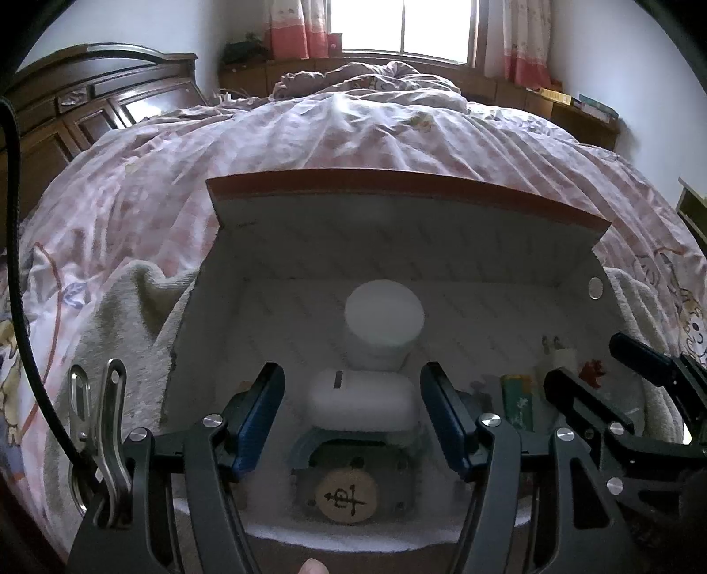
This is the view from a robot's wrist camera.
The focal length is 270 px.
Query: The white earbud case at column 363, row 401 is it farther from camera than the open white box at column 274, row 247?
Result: nope
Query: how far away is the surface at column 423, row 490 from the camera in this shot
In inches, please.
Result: 4.6
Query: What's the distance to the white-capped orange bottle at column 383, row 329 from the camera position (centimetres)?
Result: 13.0
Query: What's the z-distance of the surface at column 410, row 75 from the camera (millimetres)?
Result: 856
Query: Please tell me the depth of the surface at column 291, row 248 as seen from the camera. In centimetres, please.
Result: 17.5
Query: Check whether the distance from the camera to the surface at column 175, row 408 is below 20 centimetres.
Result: yep
